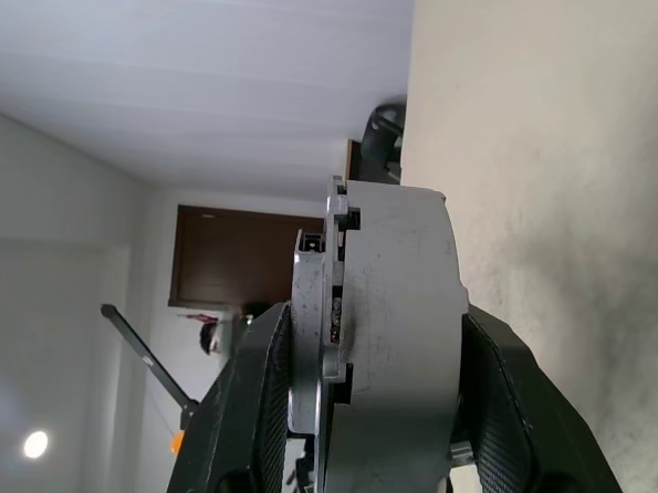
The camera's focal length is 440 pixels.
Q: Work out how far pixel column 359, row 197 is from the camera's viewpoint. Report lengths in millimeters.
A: Its depth is about 97 millimeters.
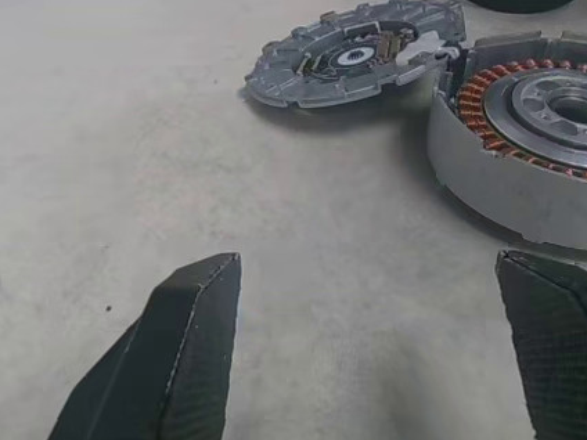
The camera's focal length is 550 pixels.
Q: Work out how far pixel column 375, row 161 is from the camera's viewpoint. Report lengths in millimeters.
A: Its depth is about 188 millimeters.
